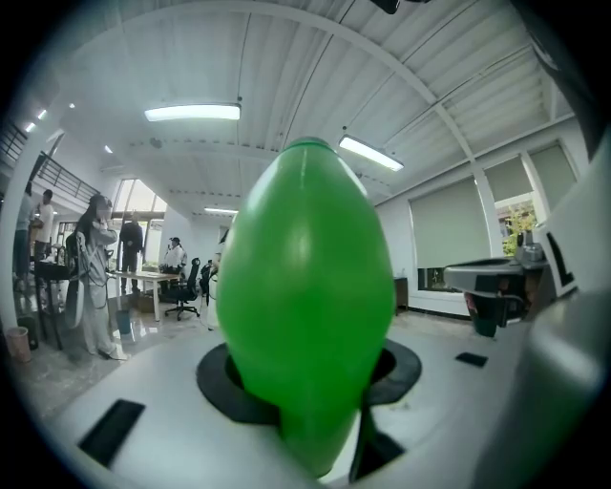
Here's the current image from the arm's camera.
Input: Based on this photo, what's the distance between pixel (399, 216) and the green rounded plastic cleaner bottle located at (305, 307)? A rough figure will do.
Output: 4.3 m.
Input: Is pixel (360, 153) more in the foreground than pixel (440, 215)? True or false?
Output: True.
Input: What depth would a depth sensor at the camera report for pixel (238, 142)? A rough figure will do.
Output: 2.0 m.
